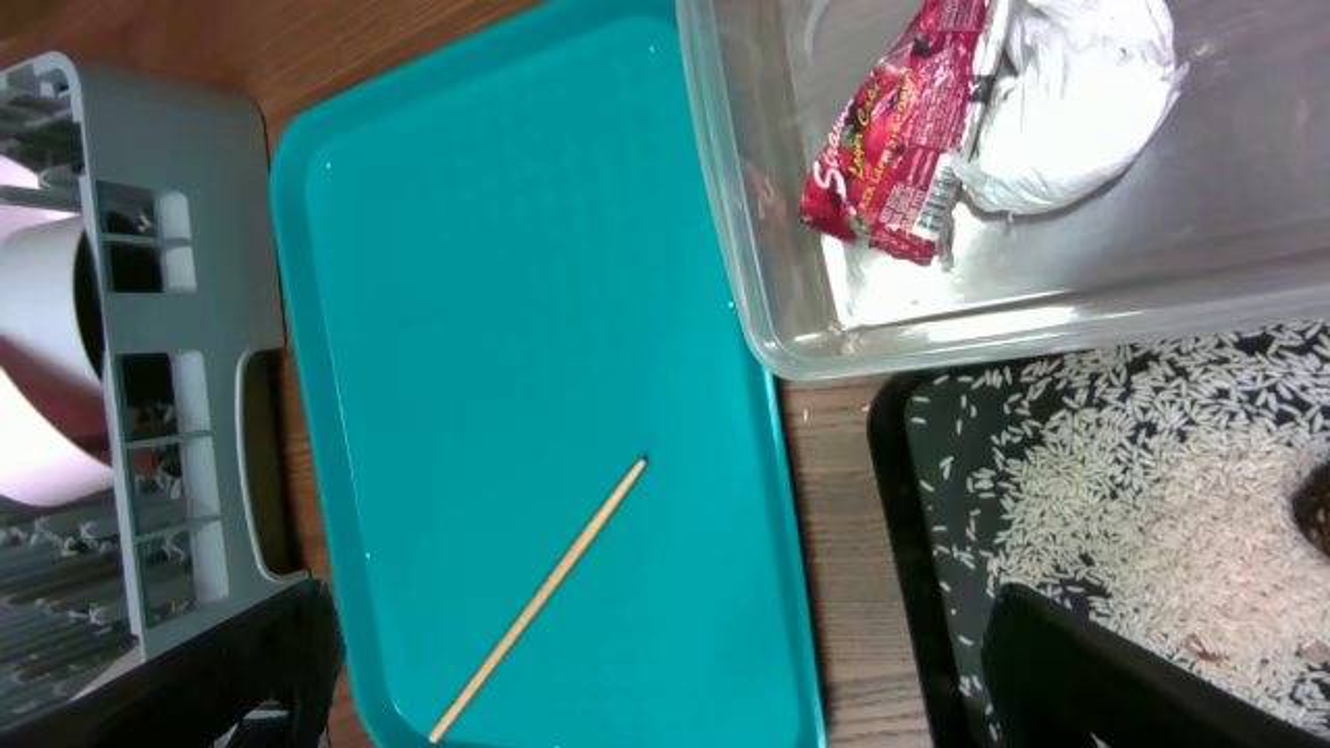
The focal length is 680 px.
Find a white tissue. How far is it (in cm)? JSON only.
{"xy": [1087, 96], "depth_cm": 22.2}
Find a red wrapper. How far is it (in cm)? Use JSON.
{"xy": [880, 190], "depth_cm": 27.1}
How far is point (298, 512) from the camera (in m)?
0.461
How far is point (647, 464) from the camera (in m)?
0.348
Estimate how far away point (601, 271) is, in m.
0.352
